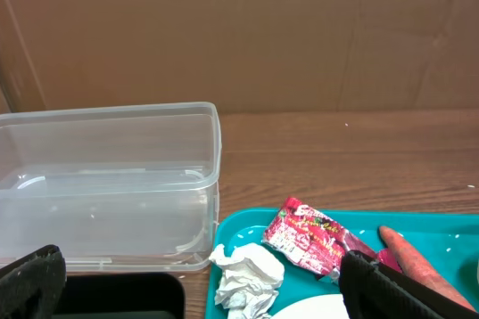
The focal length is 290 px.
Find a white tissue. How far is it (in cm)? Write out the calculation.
Position in the image: (252, 269)
Edge pixels: (220, 281), (282, 281)
Apparent size = 282 - 220 = 62 px
Actual size ~ 5.1 cm
Depth = focal length * actual size / apparent size = 290 * 5.1 / 62 = 23.9 cm
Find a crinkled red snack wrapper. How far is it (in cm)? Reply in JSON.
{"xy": [304, 233], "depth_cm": 29.2}
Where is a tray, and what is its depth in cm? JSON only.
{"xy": [443, 234], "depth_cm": 30.2}
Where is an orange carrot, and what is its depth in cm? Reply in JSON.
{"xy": [417, 268], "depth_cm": 24.8}
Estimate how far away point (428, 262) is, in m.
0.276
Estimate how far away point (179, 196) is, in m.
0.244
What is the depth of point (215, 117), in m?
0.355
